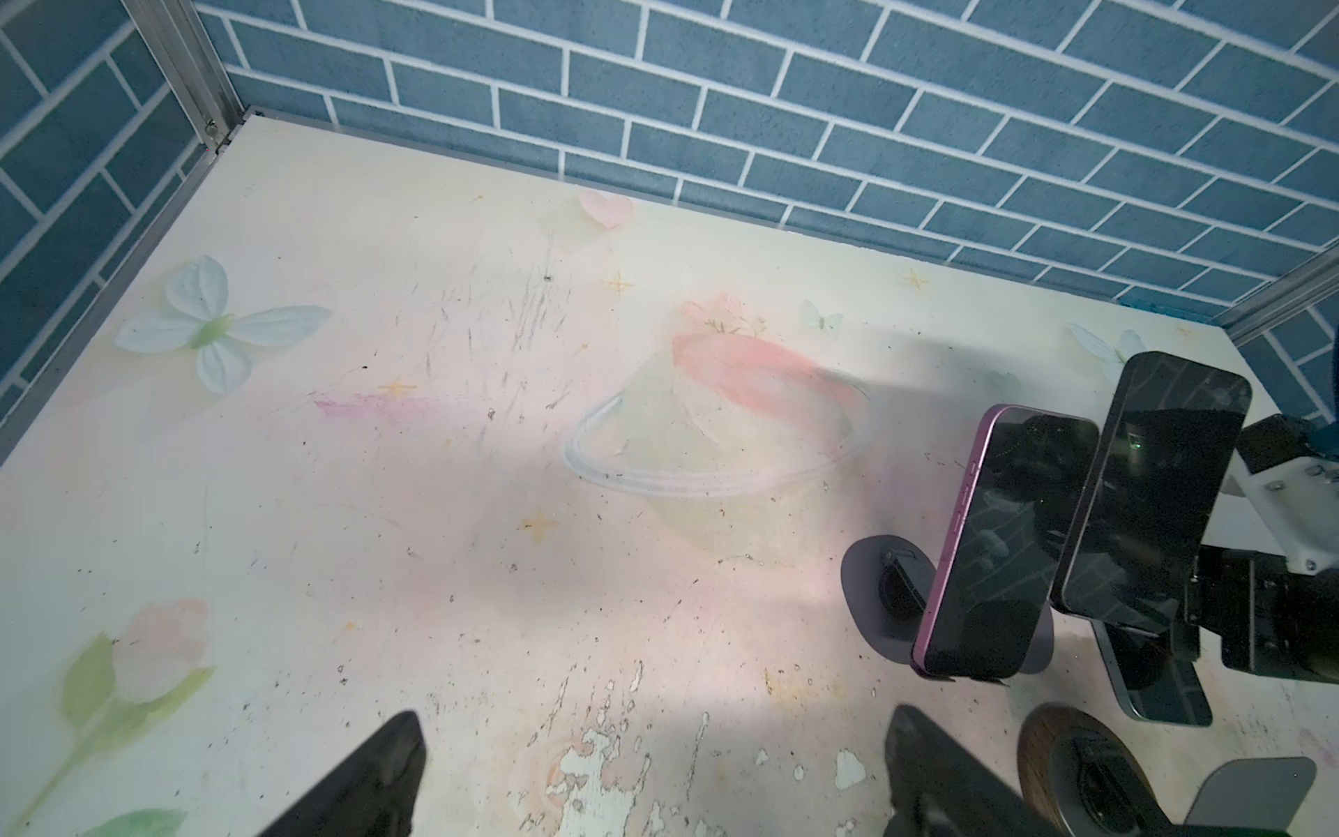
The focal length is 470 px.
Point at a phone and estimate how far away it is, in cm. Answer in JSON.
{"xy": [1034, 448], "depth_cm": 24.9}
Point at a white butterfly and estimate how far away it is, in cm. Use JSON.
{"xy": [192, 323], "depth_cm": 32.3}
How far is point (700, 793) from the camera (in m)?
0.256
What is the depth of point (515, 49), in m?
0.413
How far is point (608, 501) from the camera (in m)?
0.324
